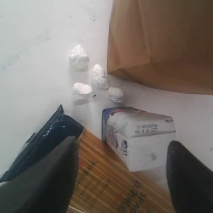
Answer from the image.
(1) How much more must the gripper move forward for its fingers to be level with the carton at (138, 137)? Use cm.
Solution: 4 centimeters
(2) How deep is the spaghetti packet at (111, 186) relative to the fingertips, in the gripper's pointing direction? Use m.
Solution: 0.10 meters
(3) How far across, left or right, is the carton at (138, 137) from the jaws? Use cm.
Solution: 1 centimeter right
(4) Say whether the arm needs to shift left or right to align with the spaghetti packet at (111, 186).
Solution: left
